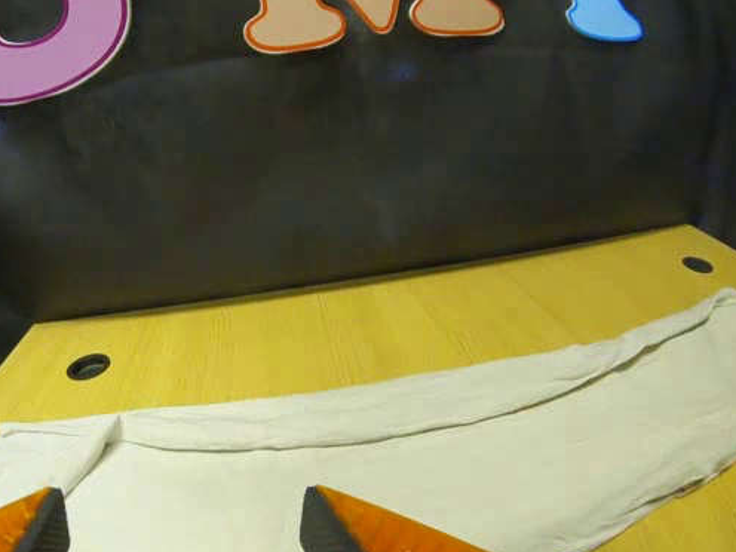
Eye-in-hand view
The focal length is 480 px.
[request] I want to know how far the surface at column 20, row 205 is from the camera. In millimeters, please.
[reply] 436 mm
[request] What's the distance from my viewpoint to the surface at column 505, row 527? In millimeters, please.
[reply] 270 mm
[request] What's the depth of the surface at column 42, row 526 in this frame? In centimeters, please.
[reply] 8.8 cm
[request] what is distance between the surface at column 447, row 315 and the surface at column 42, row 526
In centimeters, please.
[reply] 50.2 cm
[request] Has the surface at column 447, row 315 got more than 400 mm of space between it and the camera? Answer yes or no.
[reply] Yes
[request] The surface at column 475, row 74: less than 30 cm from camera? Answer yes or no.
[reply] No
